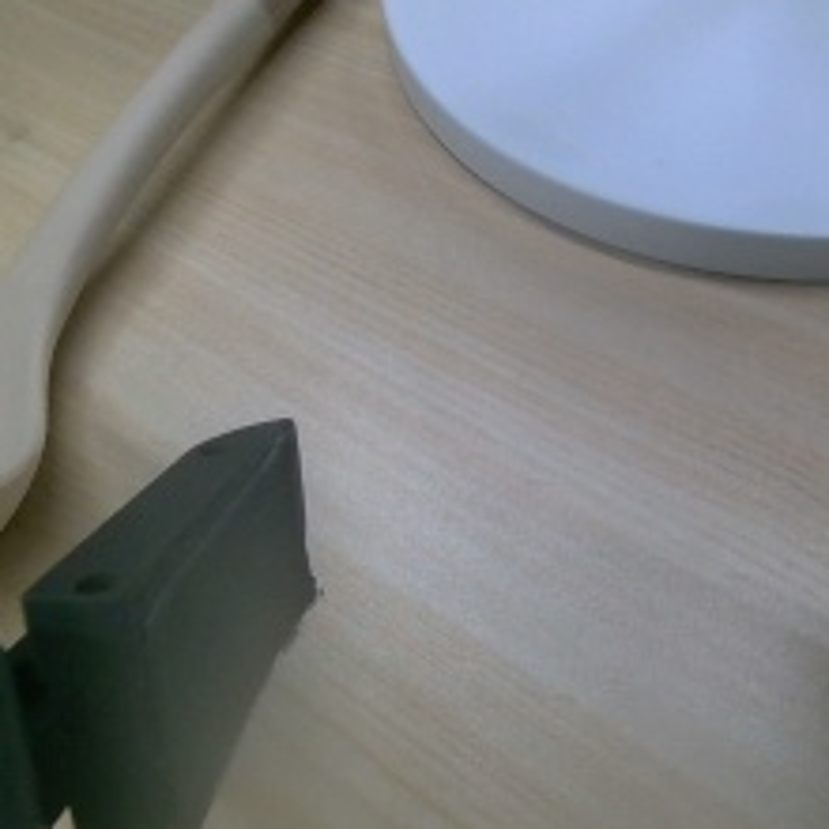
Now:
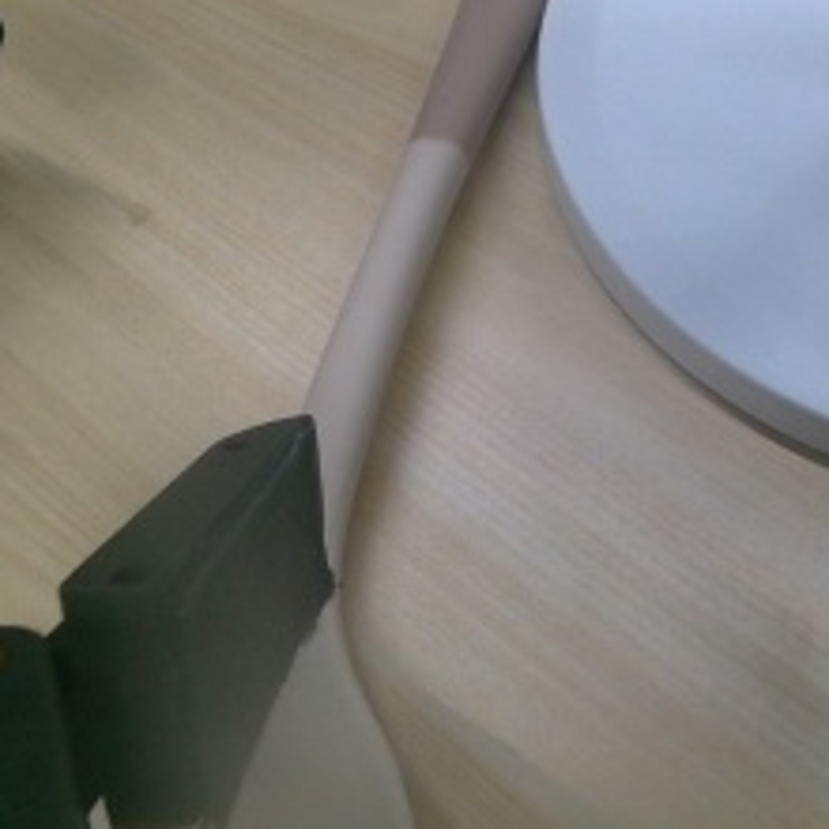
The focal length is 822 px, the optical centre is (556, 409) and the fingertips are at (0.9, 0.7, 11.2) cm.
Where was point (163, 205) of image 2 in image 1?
[41, 123]
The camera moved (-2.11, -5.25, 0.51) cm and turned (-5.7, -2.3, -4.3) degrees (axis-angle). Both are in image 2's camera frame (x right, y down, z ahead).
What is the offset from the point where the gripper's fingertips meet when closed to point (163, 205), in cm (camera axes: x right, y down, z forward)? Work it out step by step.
Match in image 1: (41, 123)
Lens distortion: small
With the camera's turn undone = (41, 123) rotated by (5.7, 2.3, 4.3) degrees = (91, -2)
Shift in y = -2 - 205 = -207 px
Pixels from centre = -2 - 409 = -411 px
Depth = (focal length · move down - pixels from centre · move ahead) / shift = (822 · (-5.25) - (-411) · 0.51) / (-207) = (-4315.5 - (-209.61)) / (-207) = -4105.89 / (-207) = 19.8 cm
Right of the camera = (x - centre x) · depth / focal length = (163 - 556) · 19.8 / 822 = -9.5 cm
Down from the camera = (y - centre y) · depth / focal length = (205 - 409) · 19.8 / 822 = -4.9 cm
Offset = (right, down, depth) - fingertips = (-9.5, -4.9, 19.8) - (0.9, 0.7, 11.2) = (-10.4, -5.6, 8.6) cm
Would the fingertips close on that exact spot? no
